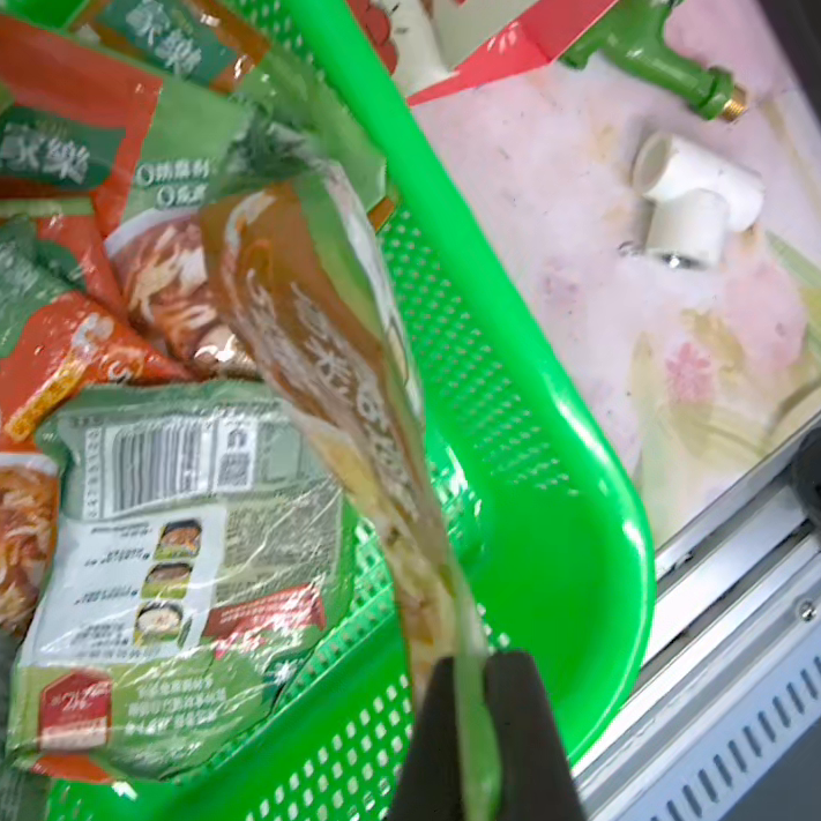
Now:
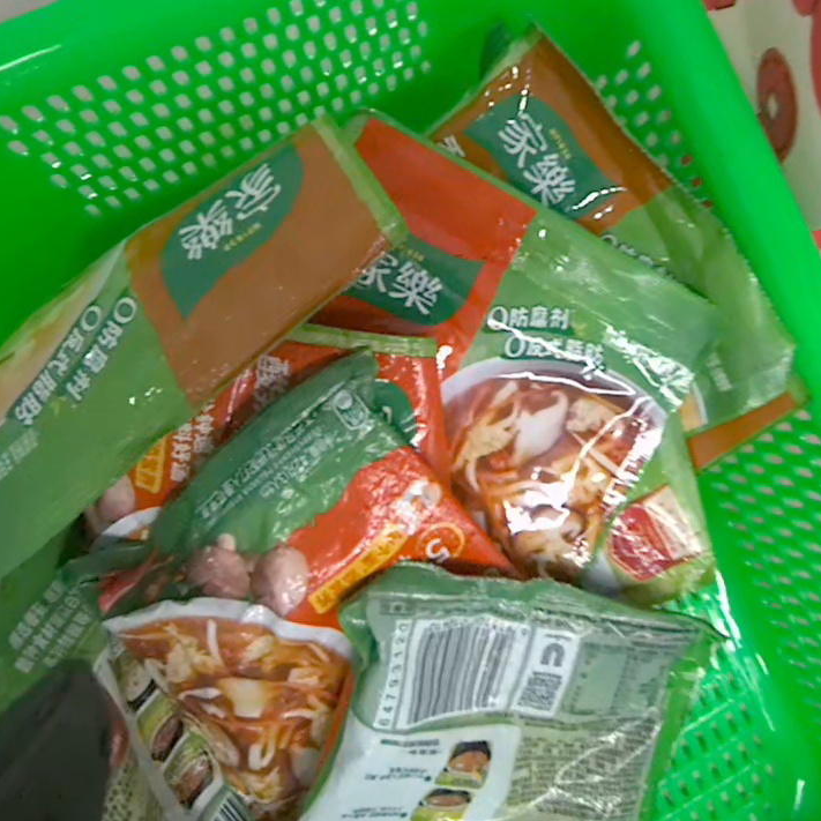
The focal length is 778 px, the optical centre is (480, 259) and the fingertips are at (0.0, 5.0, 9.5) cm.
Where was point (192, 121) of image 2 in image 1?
out of view
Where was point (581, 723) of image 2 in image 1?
[276, 490]
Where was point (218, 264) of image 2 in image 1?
out of view
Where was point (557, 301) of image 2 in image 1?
[194, 154]
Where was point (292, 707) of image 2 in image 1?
[14, 526]
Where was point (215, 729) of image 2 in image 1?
out of view
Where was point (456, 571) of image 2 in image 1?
[138, 385]
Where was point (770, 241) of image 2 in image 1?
[353, 79]
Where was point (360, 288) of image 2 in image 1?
[14, 166]
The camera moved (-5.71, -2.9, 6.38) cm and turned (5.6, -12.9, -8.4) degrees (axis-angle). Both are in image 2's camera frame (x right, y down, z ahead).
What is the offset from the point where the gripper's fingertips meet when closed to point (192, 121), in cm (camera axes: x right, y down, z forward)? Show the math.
Match in image 1: out of view, so can't triangulate
Depth by eye ≈ 25.6 cm
Right of the camera ≈ -9.5 cm
Down from the camera ≈ -4.2 cm
Offset = (right, down, depth) − fingertips = (-9.5, -4.2, 25.6) − (0.0, 5.0, 9.5) = (-9.5, -9.2, 16.1) cm
Between the fingers? no
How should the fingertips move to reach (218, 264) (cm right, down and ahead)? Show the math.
Match in image 1: out of view, so can't triangulate
Depth by eye ≈ 18.9 cm
Right of the camera = (x − centre x) × depth ÷ focal length = (218 − 480) × 18.9 ÷ 778 = -6.4 cm
Down from the camera = (y − centre y) × depth ÷ focal length = (264 − 259) × 18.9 ÷ 778 = 0.1 cm
Offset = (right, down, depth) − fingertips = (-6.4, 0.1, 18.9) − (0.0, 5.0, 9.5) = (-6.4, -4.9, 9.4) cm
Between the fingers? no
